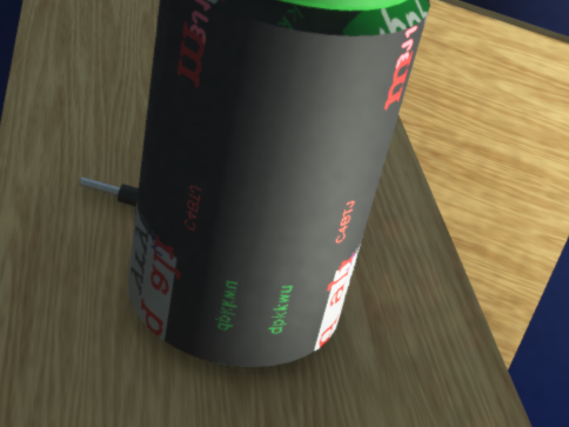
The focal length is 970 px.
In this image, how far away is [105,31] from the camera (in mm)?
532

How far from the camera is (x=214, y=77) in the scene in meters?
0.276

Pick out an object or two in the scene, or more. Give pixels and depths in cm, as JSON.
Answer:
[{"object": "jar", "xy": [270, 121], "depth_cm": 27.8}]

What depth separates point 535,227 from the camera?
713 millimetres

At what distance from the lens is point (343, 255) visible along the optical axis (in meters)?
0.323

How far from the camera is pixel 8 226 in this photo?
381 millimetres

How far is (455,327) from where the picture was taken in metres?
0.382

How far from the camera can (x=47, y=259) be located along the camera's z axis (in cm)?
37.0

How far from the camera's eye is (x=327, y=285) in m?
0.326
